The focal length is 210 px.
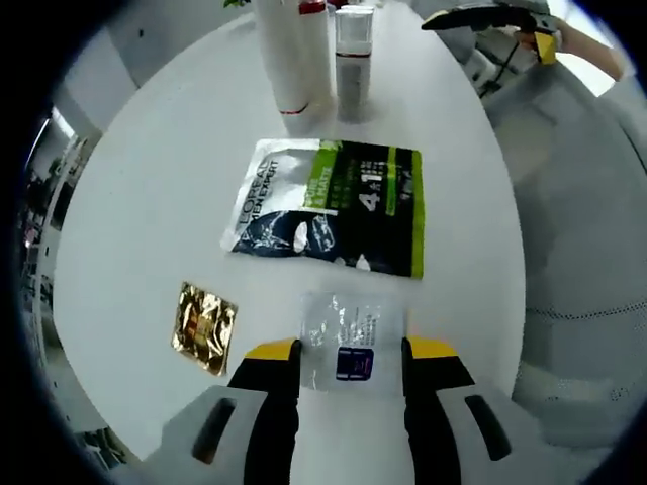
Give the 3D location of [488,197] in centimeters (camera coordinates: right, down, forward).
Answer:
(14.2, -5.1, 17.1)

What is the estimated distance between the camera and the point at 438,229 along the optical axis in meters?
0.162

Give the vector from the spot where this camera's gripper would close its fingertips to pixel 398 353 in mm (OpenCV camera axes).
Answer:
(36, 13, -7)

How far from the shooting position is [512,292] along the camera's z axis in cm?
14.6

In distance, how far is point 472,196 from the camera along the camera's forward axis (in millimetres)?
171

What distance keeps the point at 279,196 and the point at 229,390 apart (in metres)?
0.146

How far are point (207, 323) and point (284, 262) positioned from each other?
8.6 centimetres

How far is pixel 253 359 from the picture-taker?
0.267ft

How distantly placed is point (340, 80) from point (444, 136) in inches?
4.95

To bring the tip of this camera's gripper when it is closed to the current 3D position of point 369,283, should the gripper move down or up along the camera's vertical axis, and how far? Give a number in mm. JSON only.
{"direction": "up", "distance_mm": 26}

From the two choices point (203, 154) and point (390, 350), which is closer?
point (390, 350)

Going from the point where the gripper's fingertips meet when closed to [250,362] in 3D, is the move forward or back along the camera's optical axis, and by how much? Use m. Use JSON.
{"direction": "back", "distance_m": 0.046}

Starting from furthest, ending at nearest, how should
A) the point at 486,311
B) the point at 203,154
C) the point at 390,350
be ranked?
the point at 203,154, the point at 486,311, the point at 390,350

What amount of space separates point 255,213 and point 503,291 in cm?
22.3

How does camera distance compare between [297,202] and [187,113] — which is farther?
[187,113]

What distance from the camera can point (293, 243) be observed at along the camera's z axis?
0.156m

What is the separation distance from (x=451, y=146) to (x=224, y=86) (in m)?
0.359

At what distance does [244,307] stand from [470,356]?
0.182 meters

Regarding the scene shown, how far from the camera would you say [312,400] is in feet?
0.414

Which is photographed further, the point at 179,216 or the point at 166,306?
the point at 179,216

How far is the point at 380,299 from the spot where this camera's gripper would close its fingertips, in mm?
32

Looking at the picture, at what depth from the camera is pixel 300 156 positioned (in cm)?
17.9

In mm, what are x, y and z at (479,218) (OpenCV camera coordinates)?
(123, -28, 165)

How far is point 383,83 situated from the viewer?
222mm

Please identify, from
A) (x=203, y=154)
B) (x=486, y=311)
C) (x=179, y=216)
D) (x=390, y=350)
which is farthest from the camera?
(x=203, y=154)

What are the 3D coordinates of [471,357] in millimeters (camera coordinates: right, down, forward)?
(102, 86, 133)

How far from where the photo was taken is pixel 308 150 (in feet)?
0.592
